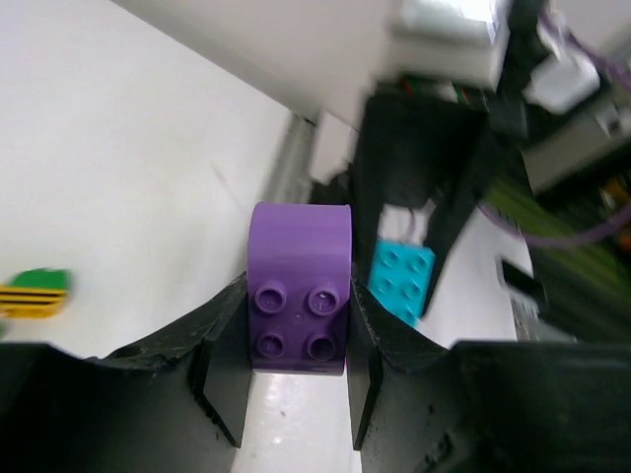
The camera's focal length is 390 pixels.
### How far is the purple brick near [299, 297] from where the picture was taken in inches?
4.9 inches

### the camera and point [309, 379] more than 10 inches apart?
yes

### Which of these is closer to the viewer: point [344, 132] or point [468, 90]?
point [468, 90]

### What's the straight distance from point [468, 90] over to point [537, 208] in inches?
139.6 inches

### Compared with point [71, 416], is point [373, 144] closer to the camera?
no

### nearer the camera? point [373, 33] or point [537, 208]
point [373, 33]

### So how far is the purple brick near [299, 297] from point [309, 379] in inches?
15.5 inches

